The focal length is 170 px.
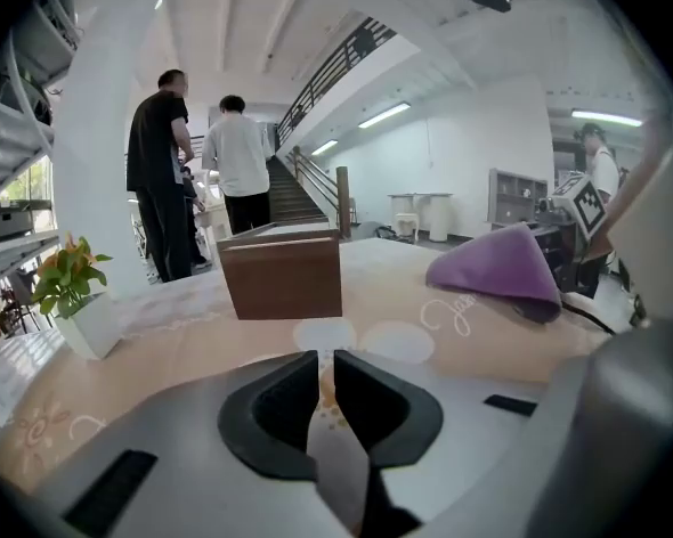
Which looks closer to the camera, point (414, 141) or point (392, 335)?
point (392, 335)

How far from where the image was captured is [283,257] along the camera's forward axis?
0.161 meters

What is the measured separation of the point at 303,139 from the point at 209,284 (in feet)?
15.136

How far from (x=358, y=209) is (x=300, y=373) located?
4.628 meters

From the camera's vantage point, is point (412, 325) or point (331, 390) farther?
point (412, 325)

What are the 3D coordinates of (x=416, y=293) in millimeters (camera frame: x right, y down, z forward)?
(117, 36, 240)

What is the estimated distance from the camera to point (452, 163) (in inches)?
89.15

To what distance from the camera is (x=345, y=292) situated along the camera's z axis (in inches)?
10.16

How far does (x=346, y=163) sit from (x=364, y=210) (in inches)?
55.39

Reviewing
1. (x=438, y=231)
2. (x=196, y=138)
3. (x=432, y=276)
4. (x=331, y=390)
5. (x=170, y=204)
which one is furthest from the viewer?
(x=196, y=138)

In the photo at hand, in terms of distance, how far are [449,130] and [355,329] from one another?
347.9cm

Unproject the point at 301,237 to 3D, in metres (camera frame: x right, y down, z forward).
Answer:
(-0.032, -0.029, 0.157)

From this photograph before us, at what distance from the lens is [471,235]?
239.0 cm

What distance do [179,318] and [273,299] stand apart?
16.6cm

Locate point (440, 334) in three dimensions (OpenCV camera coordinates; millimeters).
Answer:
(108, 68, 159)

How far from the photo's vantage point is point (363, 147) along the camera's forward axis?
3593 mm

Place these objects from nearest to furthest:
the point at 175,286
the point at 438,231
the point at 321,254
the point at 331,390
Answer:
1. the point at 331,390
2. the point at 321,254
3. the point at 175,286
4. the point at 438,231

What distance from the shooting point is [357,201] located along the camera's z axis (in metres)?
4.308

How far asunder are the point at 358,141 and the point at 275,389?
15.751 ft

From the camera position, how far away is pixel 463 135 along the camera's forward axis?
193.2cm

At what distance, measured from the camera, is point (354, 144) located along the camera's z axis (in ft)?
12.333

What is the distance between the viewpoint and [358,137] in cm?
357.8
